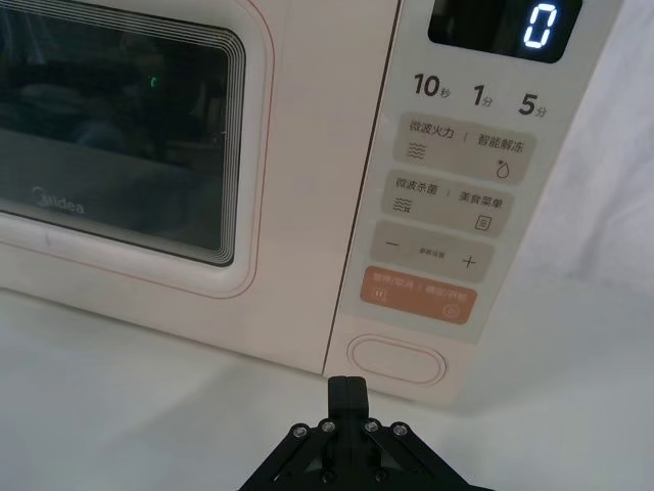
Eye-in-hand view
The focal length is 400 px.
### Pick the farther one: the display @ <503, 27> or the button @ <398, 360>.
the button

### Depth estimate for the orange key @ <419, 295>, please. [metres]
0.211 m

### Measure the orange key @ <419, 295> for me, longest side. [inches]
2.3 in

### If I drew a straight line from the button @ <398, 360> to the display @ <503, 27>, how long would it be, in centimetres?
17.2 cm

